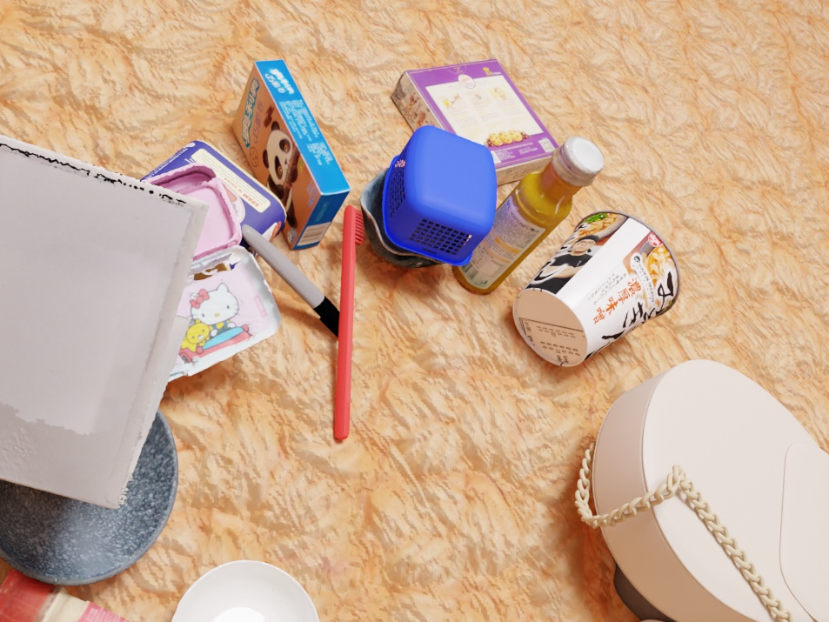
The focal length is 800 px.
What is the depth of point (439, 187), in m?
0.69
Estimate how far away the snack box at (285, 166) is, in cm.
72.7
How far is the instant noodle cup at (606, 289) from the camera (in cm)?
77.1
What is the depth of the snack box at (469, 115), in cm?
89.0
